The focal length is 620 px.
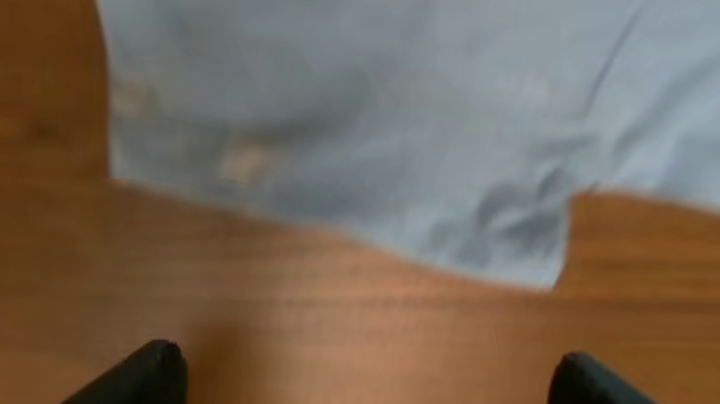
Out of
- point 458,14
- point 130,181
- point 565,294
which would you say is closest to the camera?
point 458,14

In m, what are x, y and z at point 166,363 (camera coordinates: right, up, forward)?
(-0.027, -0.023, 0.090)

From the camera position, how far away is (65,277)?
290 millimetres

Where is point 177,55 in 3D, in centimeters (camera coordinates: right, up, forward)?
(-7.5, 6.0, 25.2)

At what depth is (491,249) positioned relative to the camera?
0.295 m

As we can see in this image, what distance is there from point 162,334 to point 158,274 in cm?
3.3

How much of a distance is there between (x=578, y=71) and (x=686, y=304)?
0.141 meters

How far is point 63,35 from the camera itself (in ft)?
0.809

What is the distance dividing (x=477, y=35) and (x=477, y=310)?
0.445 feet

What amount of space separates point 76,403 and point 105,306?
0.791ft

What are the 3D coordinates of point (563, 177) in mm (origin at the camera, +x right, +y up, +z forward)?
(94, 12, 283)

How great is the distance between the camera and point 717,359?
0.329 meters

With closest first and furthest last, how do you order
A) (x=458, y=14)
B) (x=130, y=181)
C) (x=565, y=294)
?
(x=458, y=14)
(x=130, y=181)
(x=565, y=294)

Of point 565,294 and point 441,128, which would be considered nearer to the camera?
point 441,128

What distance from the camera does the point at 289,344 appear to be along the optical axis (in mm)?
312

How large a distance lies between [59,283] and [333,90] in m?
0.156

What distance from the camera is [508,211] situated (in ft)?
0.944

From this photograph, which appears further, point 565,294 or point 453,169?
point 565,294

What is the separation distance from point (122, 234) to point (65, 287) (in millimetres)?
40

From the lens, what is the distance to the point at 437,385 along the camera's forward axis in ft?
1.073

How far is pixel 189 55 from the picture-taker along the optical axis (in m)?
0.252

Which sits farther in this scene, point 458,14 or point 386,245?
point 386,245

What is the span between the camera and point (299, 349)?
0.313 metres
